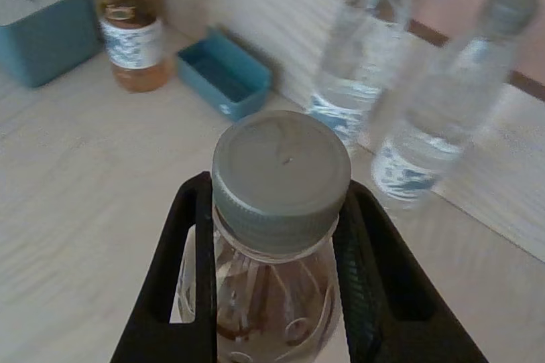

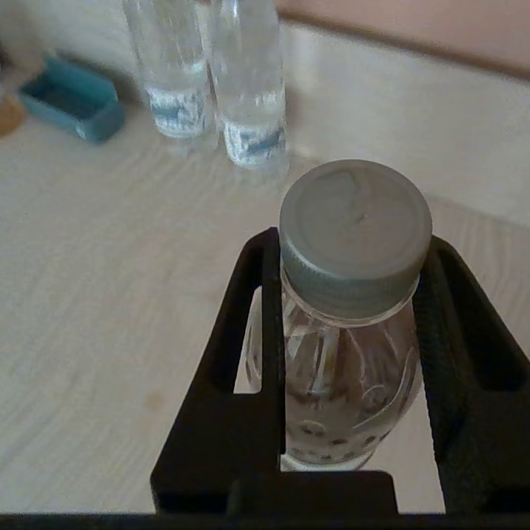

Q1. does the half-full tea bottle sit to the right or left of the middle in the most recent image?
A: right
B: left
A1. A

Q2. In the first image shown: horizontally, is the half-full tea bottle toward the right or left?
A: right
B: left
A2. B

